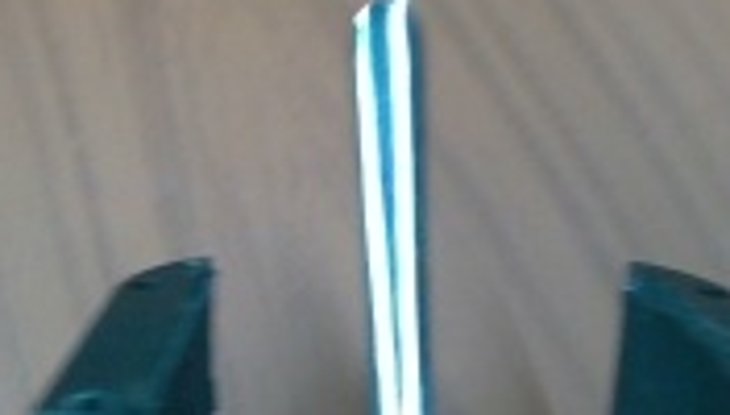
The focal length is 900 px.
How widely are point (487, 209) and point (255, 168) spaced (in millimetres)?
36

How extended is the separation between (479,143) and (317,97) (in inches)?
1.04

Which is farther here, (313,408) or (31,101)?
(31,101)

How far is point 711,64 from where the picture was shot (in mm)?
145

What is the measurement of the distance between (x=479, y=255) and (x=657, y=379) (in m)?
0.050

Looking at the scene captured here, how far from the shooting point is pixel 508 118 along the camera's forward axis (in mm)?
142

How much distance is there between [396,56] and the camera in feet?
0.481

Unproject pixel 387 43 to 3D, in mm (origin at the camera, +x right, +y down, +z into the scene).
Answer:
(3, -26, 148)

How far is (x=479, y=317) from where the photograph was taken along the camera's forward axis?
129mm

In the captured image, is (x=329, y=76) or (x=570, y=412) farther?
(x=329, y=76)

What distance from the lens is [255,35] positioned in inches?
5.86

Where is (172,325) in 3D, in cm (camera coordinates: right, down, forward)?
(-1.8, 1.1, 8.1)

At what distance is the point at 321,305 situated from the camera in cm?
13.0

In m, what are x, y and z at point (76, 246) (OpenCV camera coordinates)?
(-0.044, 0.006, 0.134)

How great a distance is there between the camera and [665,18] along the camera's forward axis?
0.149m

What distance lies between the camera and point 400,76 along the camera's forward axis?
0.477 ft

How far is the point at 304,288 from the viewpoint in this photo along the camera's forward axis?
13.1cm

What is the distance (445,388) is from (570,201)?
3.4 centimetres

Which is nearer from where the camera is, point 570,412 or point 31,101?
point 570,412

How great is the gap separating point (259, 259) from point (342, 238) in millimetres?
13
